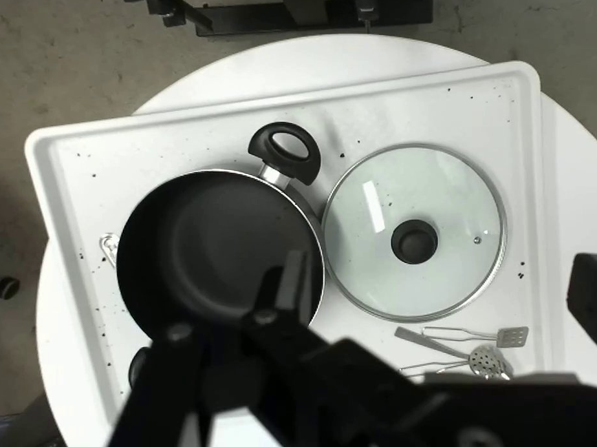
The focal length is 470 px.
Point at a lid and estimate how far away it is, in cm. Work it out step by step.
Position in the image: (412, 218)
Edge pixels: (414, 146), (414, 321)
Size in pixels = 321 - 146 = 175 px
Real size ≈ 24.3 cm
Distance = focal length · real size / size in pixels = 470 · 24.3 / 175 = 65.3 cm
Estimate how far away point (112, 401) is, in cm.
73.0
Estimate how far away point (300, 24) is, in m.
1.143
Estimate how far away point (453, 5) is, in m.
1.253
